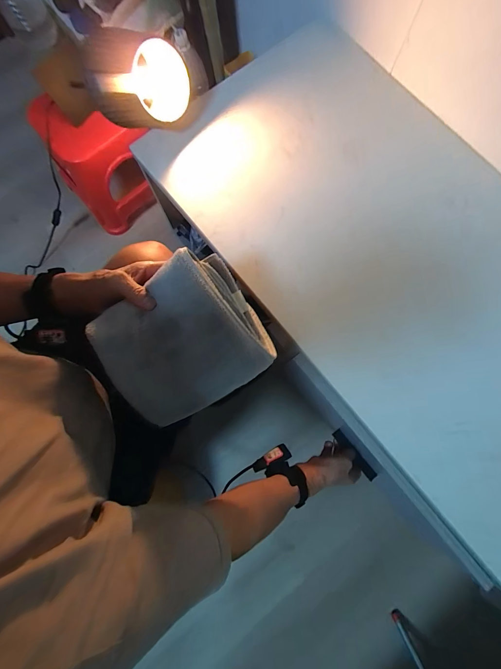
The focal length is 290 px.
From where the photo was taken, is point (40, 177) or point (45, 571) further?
point (40, 177)

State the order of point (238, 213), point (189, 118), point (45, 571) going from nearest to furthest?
point (45, 571) → point (238, 213) → point (189, 118)

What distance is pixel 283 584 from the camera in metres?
0.836

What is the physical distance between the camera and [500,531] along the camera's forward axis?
43.7 centimetres

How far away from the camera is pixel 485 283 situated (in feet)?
1.651

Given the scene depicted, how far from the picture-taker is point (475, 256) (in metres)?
0.511

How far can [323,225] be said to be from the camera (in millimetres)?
526

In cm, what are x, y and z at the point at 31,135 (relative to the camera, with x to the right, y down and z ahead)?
(-75.2, -68.4, 100.5)

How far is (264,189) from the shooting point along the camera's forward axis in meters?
0.541

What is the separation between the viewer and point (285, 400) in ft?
2.959

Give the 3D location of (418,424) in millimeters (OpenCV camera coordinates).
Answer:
(278, 149, 486)

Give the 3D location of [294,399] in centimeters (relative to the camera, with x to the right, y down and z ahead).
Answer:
(13.5, 20.0, 89.6)

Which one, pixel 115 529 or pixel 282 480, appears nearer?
pixel 115 529

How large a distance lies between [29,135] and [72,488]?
125.4cm

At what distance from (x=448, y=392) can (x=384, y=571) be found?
2.090 feet

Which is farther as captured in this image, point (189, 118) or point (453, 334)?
point (189, 118)

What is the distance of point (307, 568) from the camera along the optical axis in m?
0.836

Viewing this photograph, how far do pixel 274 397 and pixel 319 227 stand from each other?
21.53 inches

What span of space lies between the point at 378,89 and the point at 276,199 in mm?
272

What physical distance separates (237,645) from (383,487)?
58.9cm

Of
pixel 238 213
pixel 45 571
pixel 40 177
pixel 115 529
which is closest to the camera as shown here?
pixel 45 571

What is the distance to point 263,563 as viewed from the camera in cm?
83.9

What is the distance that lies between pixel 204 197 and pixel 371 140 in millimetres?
320
